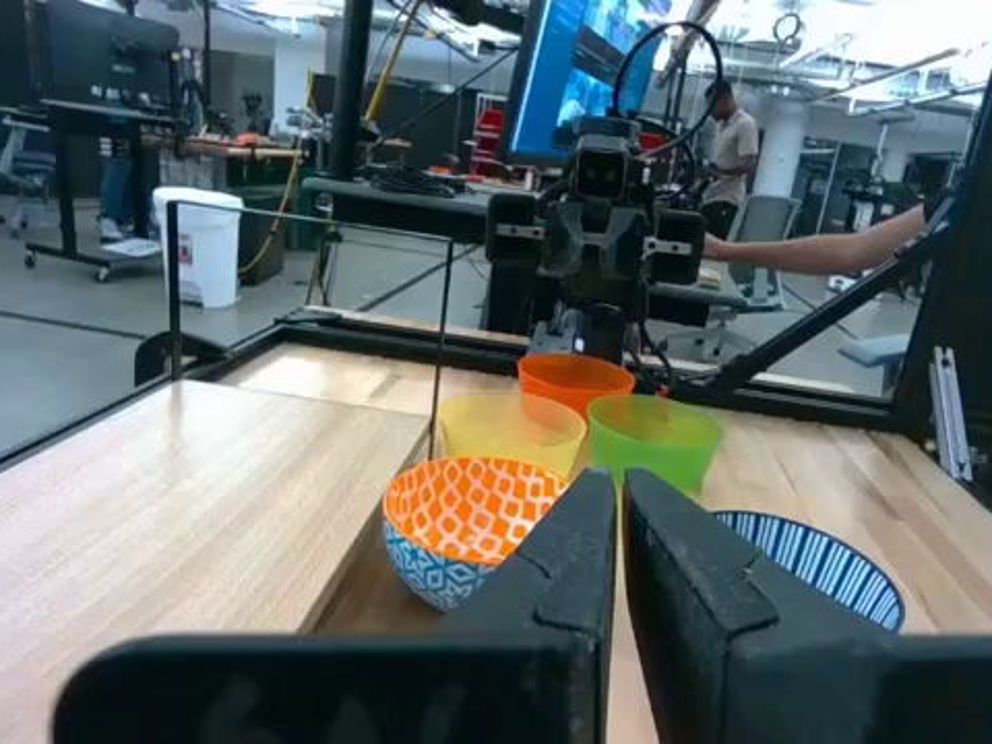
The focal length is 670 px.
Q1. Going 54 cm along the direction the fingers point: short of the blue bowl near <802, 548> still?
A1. no

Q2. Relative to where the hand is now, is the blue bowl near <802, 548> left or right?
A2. right

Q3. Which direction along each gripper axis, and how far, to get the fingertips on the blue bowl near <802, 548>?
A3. 13.5 cm right, 17.5 cm down and 24.4 cm forward

